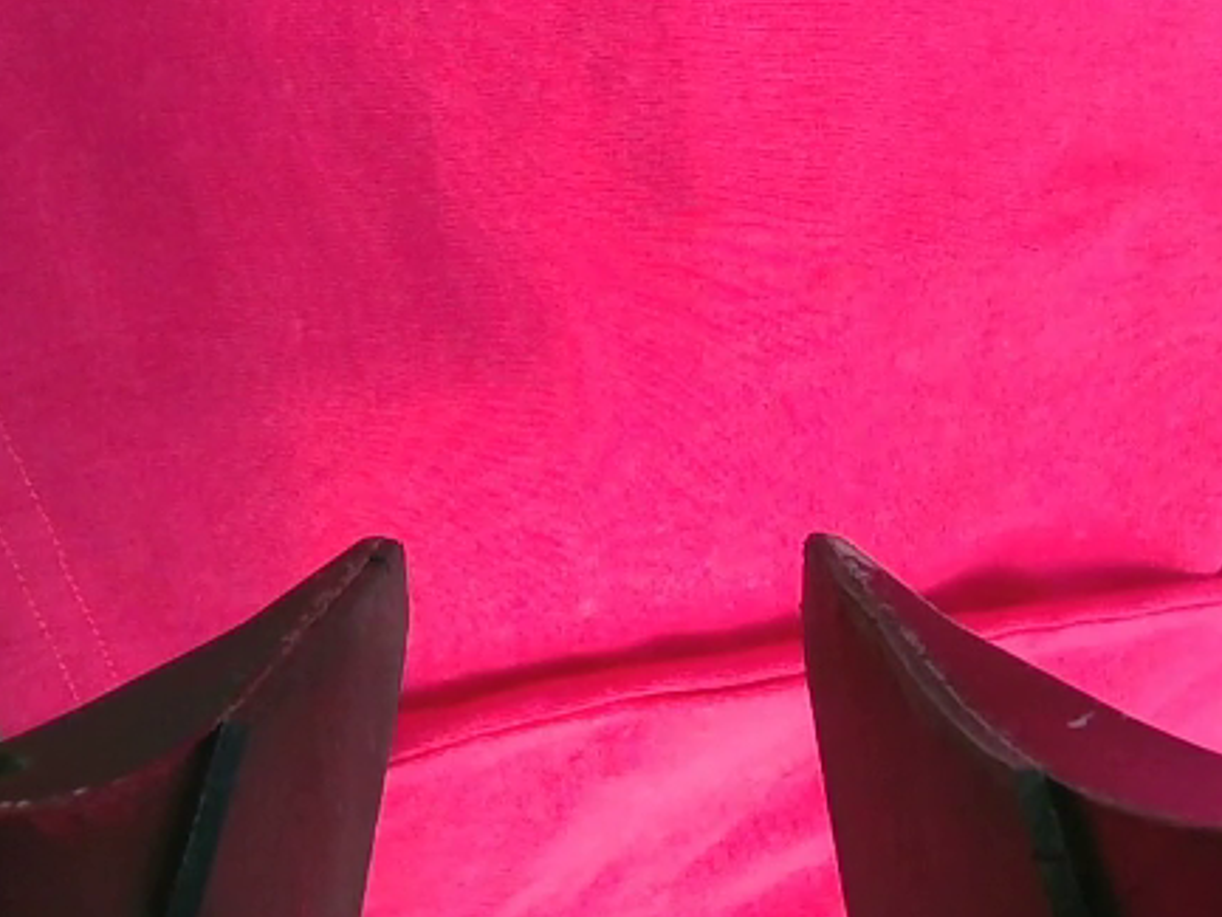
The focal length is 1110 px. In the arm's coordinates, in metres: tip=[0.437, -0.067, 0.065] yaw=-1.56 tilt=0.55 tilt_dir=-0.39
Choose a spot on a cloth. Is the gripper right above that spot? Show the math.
Cloth: at (582, 167)
Spot straight below the gripper: (546, 451)
Error right in the image ≈ 0.007 m
Error up in the image ≈ 0.047 m
Image right, in the arm's axes = (cos(yaw), sin(yaw)) = (cos(-1.56), sin(-1.56)) = (0.011, -1.000)
Image up, in the arm's axes = (-sin(yaw), cos(yaw)) = (1.000, 0.011)
Move = error right × image right + error up × image up = 0.007 × (0.011, -1.000) + 0.047 × (1.000, 0.011) = (0.047, -0.006) m
Target = tip + move = (0.437, -0.067) + (0.047, -0.006) = (0.484, -0.073) m
Distance to move = √(0.047² + (-0.006)²) = 0.047 m
Lined up (within 0.02 m)? 0.047 ≥ 0.02, so no
